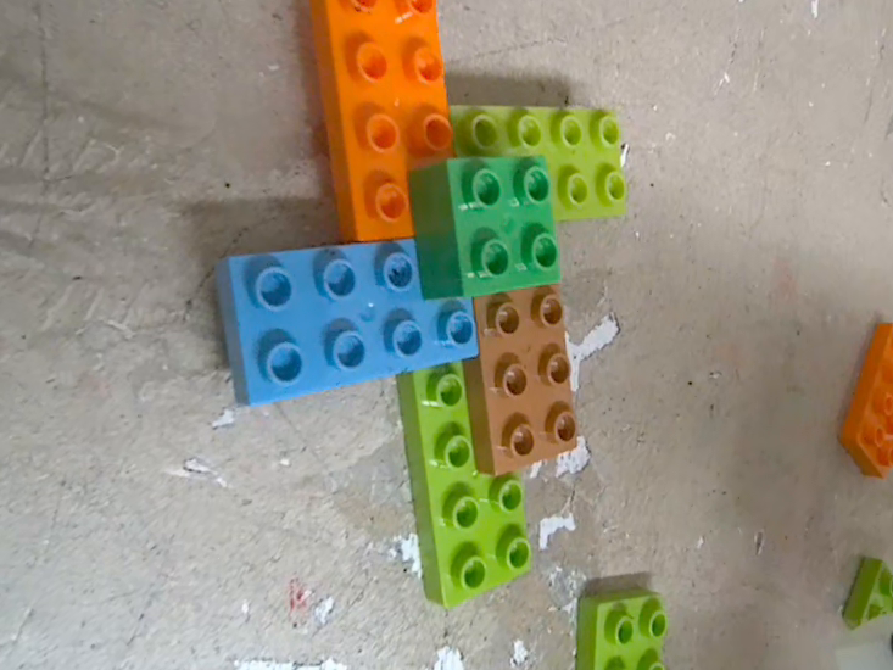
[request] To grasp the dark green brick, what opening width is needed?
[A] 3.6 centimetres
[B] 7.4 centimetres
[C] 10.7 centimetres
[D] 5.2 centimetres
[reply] [A] 3.6 centimetres
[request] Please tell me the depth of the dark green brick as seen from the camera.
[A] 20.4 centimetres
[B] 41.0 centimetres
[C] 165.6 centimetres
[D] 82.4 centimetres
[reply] [A] 20.4 centimetres
